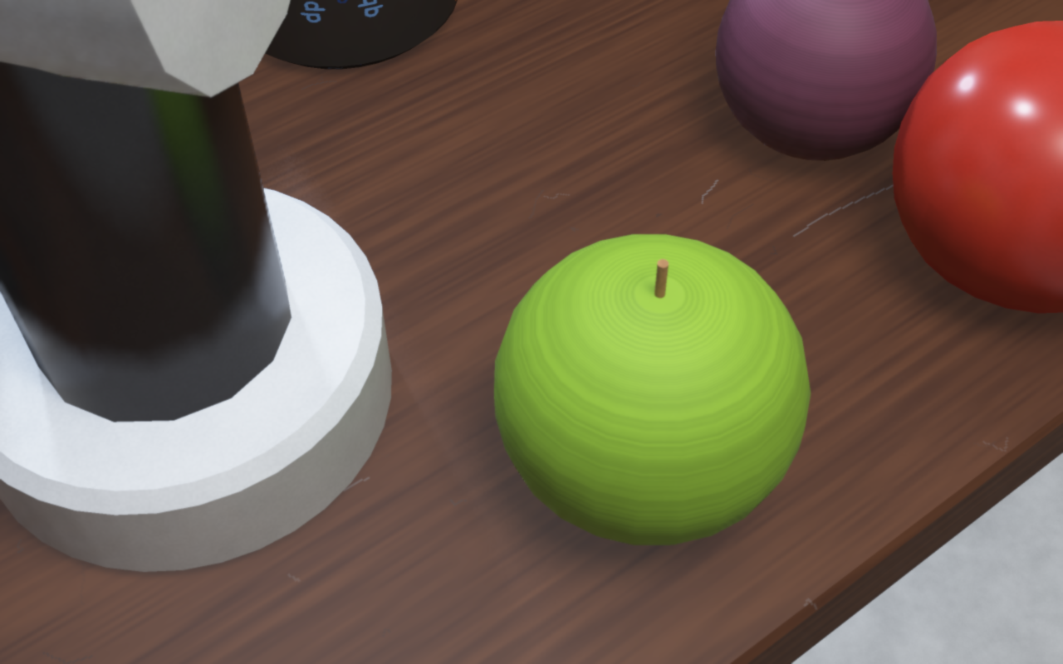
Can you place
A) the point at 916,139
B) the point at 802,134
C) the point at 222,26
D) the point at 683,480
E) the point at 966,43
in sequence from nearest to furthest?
the point at 222,26
the point at 683,480
the point at 916,139
the point at 802,134
the point at 966,43

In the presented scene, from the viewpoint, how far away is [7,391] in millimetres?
313

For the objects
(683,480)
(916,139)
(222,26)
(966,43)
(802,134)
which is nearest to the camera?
(222,26)

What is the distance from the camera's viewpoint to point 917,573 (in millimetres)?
1115

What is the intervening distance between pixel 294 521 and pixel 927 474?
0.542ft

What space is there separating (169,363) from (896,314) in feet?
0.67

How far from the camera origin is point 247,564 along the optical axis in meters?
0.32

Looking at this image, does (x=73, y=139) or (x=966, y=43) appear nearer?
(x=73, y=139)

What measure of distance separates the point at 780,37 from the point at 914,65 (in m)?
0.04

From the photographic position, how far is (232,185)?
0.28 meters

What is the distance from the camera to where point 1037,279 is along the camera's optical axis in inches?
13.12

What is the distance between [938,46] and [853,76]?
10.3 cm

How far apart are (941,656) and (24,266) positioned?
0.96 meters

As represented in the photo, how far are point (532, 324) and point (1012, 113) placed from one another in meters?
0.14

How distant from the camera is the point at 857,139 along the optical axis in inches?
15.02

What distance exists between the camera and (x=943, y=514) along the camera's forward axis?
332 mm

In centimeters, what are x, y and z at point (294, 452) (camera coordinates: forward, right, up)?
(30.4, -5.7, -2.9)

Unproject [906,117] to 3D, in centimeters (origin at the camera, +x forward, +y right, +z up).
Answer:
(35.8, 10.5, 6.0)

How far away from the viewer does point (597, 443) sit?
278mm

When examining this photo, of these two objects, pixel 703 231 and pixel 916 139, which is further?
pixel 703 231

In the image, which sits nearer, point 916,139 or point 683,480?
point 683,480

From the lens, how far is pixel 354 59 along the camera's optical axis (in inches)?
17.10

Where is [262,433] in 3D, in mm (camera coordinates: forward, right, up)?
(304, -64, -24)
